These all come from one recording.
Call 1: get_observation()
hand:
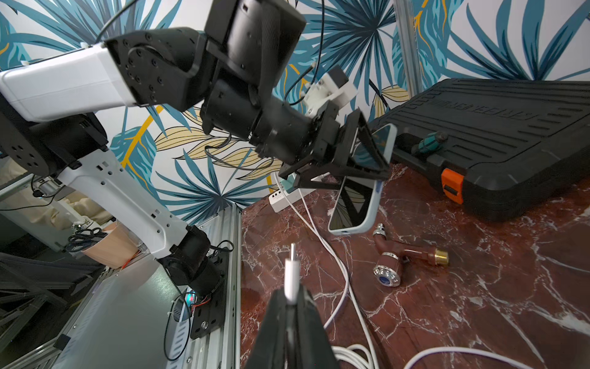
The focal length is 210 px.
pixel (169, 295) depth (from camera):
21 inches.
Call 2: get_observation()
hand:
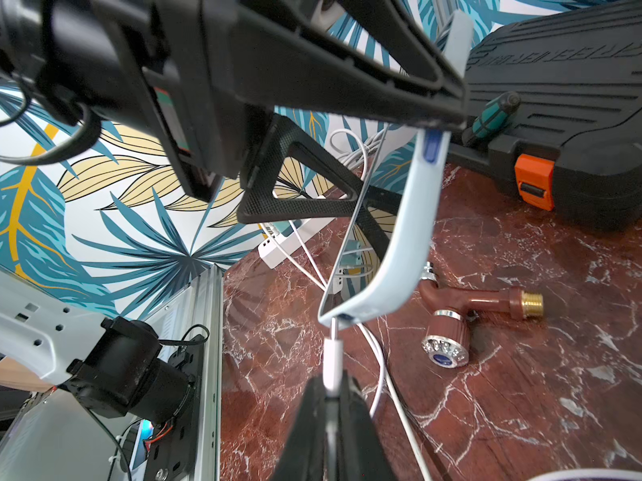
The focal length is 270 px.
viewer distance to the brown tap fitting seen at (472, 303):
10 inches.
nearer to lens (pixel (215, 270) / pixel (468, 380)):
Pixel (468, 380).
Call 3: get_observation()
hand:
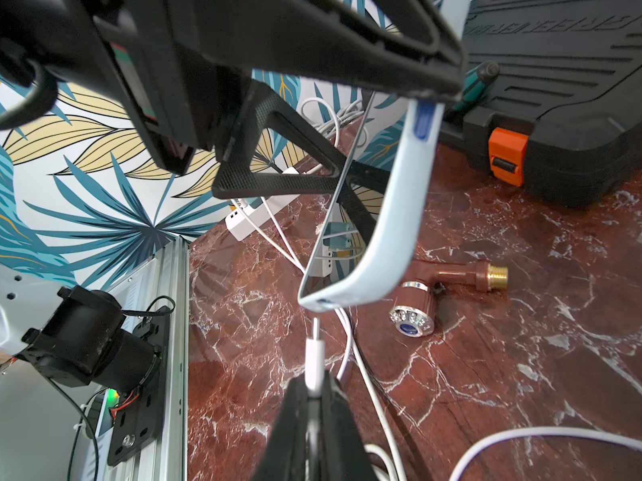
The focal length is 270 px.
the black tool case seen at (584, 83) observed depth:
10 inches.
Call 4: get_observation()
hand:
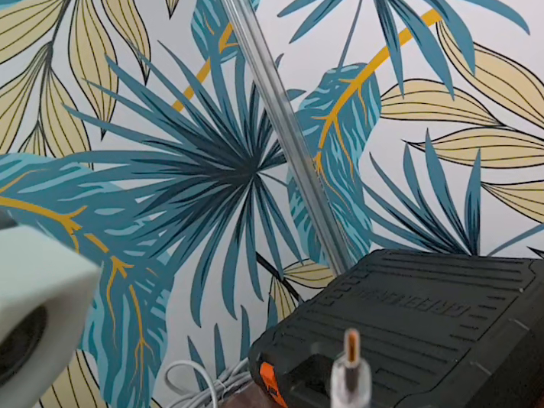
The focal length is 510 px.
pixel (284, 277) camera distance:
36 inches.
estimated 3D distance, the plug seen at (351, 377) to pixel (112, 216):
30 inches.
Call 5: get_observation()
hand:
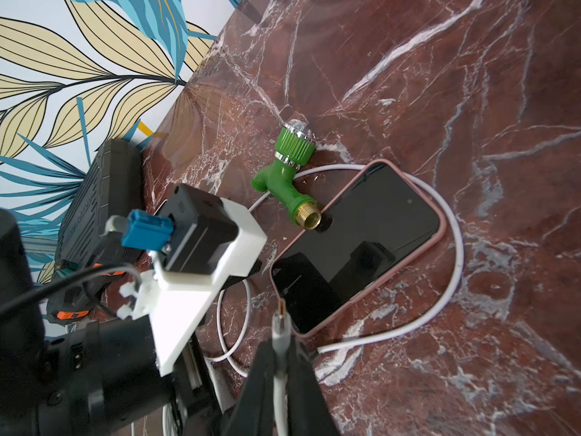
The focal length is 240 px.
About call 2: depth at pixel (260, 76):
3 inches.
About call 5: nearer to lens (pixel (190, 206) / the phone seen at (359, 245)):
Pixel (190, 206).
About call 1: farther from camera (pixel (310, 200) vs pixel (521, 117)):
Pixel (310, 200).
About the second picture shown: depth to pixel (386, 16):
3 inches.
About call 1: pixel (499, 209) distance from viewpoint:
11 inches.
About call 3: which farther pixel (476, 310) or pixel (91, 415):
Pixel (91, 415).
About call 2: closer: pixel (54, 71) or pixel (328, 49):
Pixel (328, 49).
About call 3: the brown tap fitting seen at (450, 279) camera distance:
10 inches.
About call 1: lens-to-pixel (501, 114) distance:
15 inches.
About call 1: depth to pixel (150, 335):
18 inches.
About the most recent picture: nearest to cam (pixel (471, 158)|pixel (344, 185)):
Pixel (471, 158).
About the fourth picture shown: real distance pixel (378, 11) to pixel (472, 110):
7 inches.
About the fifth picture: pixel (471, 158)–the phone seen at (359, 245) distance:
4 inches.
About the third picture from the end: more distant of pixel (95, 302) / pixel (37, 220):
Pixel (37, 220).
